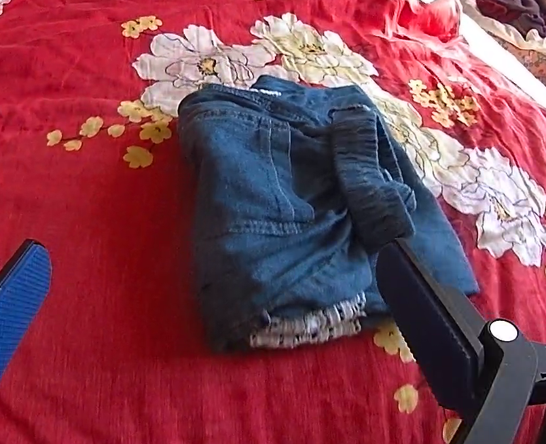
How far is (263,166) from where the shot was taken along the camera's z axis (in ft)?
0.804

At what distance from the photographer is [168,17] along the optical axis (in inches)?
15.57

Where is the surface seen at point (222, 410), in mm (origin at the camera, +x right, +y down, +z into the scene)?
(-23, 103, 201)

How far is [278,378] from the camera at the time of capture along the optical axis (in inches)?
8.64

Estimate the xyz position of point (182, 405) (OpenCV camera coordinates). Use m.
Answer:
(-0.043, 0.100, 0.197)

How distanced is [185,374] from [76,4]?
496 millimetres

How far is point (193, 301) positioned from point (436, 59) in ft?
1.540

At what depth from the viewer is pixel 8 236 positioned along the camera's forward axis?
0.735 feet

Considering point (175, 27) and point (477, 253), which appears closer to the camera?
point (477, 253)

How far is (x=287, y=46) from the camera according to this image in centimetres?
44.6

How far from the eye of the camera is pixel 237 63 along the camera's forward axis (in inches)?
15.31

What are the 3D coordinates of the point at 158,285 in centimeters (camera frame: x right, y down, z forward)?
(-6.7, 4.0, 23.3)

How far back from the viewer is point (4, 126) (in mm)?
280

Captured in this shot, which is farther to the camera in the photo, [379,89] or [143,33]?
[379,89]

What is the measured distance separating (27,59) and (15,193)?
157 millimetres

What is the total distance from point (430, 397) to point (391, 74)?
1.263 ft

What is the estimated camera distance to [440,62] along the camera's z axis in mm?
500

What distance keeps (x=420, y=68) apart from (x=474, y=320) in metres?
0.488

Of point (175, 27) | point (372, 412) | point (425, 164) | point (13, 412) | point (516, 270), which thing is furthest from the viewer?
point (175, 27)

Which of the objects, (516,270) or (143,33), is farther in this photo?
(143,33)

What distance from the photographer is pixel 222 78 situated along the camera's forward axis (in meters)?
0.374

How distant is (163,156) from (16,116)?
0.140m

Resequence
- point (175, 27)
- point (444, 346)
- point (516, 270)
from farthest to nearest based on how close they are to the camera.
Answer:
point (175, 27), point (516, 270), point (444, 346)
